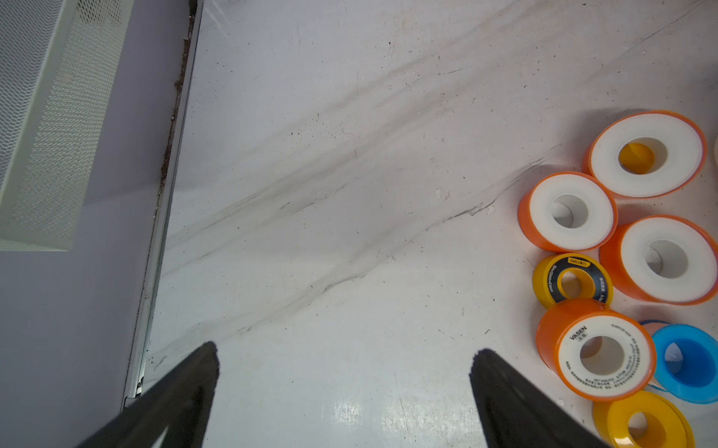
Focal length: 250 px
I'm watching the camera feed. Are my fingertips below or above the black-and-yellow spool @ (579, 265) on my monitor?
below

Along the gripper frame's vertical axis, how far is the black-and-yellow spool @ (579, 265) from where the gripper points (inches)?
down by 2.0 inches

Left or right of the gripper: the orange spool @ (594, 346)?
right

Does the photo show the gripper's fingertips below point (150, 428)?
no

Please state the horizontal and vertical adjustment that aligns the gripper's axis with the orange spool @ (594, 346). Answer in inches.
right by 8.3 inches, then down by 4.1 inches

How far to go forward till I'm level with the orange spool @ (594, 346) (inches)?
3.4 inches

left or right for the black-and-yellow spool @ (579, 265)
right

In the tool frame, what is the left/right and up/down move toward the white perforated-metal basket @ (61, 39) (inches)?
left by 7.4 inches, then up by 4.4 inches

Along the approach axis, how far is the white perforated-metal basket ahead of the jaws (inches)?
5.1 inches

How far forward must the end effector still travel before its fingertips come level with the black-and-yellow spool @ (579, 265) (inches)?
5.0 inches

